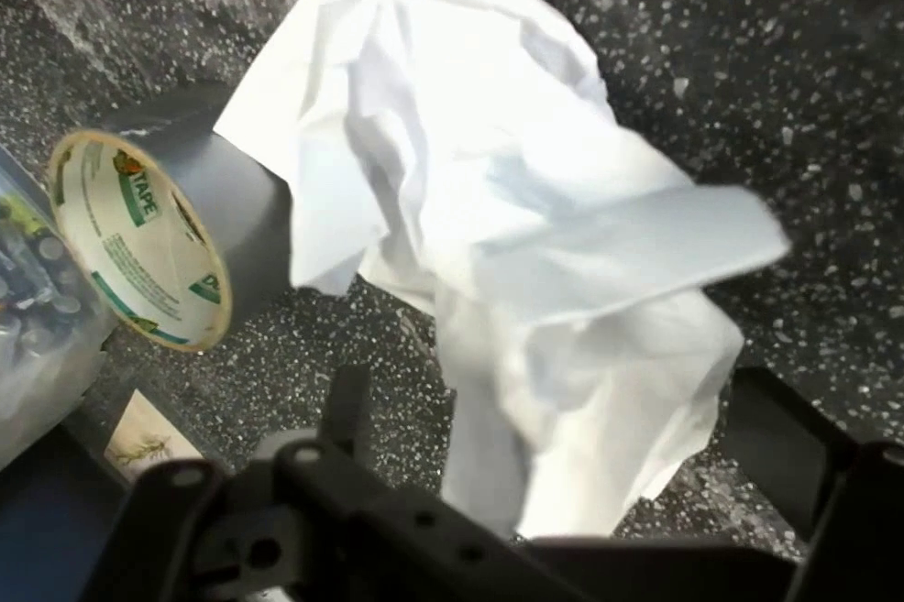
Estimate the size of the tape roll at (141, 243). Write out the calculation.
True span ≈ 7.5 cm
Edges: (115, 113), (240, 320)
Apparent span = sqrt((240 - 115)^2 + (320 - 113)^2) = 242 px
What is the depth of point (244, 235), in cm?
21.4
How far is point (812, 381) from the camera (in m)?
0.176
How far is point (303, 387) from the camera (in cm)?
31.0
